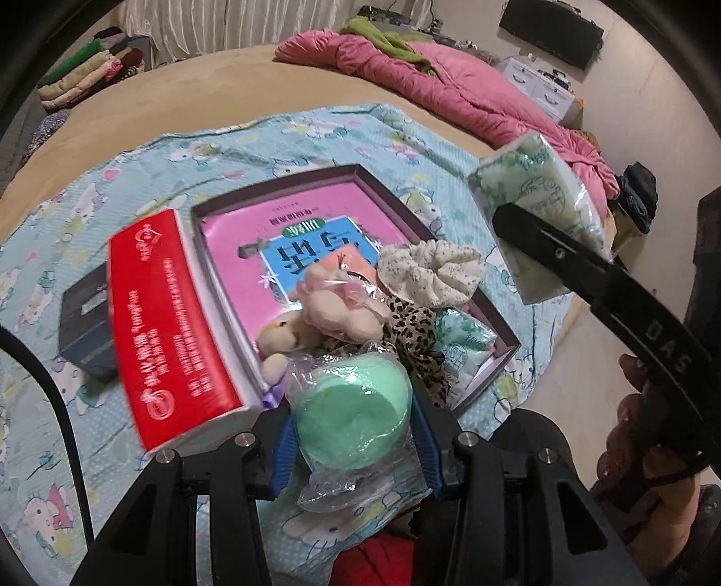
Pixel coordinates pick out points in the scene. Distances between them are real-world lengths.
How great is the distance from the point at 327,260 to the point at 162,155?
0.40 m

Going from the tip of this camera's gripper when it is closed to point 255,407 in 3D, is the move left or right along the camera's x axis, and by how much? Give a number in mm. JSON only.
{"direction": "left", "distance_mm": 58}

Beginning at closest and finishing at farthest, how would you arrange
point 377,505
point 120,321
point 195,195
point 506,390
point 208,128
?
point 120,321, point 377,505, point 506,390, point 195,195, point 208,128

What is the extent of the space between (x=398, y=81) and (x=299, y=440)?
2.964 feet

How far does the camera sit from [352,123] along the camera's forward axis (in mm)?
464

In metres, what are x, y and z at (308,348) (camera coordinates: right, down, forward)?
(-0.035, 0.023, 0.188)

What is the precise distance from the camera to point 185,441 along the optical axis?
11.8 cm

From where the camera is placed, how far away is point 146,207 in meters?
0.28

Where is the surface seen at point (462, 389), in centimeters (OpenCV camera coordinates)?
(8.4, 6.0, 20.5)

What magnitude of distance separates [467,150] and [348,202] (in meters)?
0.40

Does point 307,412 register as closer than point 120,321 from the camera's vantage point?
Yes

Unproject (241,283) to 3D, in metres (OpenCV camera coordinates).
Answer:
(-0.109, -0.030, 0.243)

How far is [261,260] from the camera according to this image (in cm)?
26.0

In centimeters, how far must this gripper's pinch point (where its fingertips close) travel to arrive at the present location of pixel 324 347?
6.5

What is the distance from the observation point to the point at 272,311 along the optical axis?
23.7cm

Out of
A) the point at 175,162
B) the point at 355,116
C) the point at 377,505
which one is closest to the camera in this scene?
the point at 377,505

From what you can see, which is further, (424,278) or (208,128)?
(208,128)

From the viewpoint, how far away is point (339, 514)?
176 millimetres

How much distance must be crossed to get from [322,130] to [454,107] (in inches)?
15.81

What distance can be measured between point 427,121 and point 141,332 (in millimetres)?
726

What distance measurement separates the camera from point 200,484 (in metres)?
0.06

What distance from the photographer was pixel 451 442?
76 millimetres

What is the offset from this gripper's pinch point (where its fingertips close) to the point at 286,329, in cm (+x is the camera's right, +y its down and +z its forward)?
(-5.0, -2.5, 6.0)

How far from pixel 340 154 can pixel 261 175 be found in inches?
5.39

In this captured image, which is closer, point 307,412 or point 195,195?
point 307,412

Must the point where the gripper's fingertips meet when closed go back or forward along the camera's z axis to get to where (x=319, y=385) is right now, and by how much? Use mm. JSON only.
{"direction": "back", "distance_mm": 39}

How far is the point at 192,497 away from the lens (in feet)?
0.20
